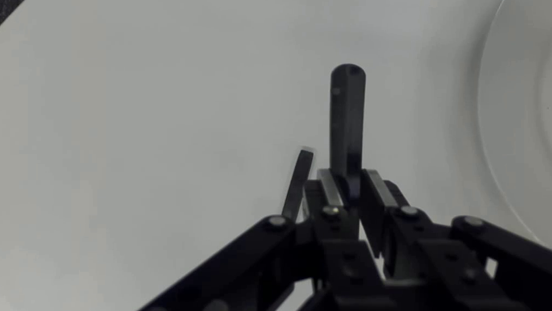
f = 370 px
Prompt: camera distance: the fork at [347, 111] less than the spot at [524, 49]?
Response: Yes.

Prompt: For this image, determine the depth of the spot at [224, 81]. I need it in centimetres.
Response: Close to 27.3 cm.

Prompt: Need the farther of the spot at [240, 119] and the spot at [447, 263] from the camera.
Response: The more distant is the spot at [240, 119].

Prompt: How much is the distance from the fork at [347, 111] to the spot at [200, 98]? I need it in centimetres.
Response: It's about 14.3 cm.

